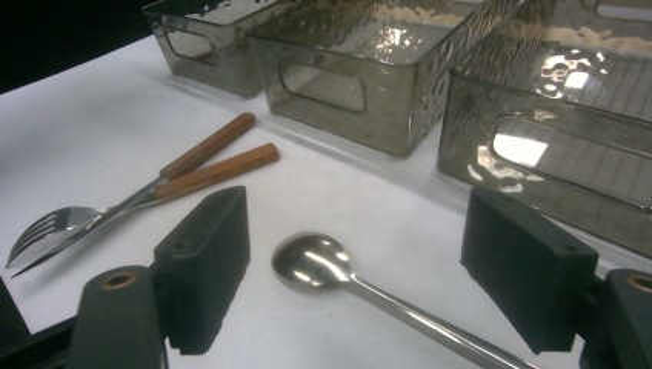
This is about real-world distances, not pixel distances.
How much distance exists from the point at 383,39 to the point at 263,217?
0.30 meters

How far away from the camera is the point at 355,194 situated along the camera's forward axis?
240 mm

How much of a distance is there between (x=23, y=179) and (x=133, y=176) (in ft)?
0.35

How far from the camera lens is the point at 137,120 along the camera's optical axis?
1.146 feet

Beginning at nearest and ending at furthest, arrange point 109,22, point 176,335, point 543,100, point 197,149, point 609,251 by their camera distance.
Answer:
point 176,335
point 543,100
point 609,251
point 197,149
point 109,22

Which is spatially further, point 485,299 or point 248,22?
point 248,22

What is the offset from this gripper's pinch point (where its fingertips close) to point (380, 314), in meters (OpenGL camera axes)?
(0.020, -0.062, -0.065)

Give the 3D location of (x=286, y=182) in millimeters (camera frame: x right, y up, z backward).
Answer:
(-30, 2, -257)

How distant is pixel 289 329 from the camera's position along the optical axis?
0.18 meters

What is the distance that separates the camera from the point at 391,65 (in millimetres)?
209

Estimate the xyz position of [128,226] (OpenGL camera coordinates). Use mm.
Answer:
(-144, -31, -243)

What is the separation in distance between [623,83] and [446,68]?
183 mm

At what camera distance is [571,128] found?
0.16 meters

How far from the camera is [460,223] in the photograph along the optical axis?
0.21 m

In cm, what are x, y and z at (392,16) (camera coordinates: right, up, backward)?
(9.2, 23.1, -45.6)

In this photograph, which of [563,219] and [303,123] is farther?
[303,123]

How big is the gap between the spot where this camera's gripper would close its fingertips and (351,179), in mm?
139

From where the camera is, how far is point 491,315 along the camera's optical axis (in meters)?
0.17

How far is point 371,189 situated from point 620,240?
0.14 m

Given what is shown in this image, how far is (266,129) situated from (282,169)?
0.06 m

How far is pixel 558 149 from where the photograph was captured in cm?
24.2

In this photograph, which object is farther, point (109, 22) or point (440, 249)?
point (109, 22)

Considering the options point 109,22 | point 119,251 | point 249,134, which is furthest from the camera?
point 109,22

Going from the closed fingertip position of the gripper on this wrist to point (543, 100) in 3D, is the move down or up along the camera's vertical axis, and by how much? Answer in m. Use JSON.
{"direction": "up", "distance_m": 0.048}

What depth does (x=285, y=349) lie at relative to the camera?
0.559ft

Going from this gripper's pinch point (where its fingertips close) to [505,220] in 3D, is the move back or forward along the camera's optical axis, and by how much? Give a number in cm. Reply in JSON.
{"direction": "back", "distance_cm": 3.0}

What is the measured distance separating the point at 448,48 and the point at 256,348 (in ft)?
0.75
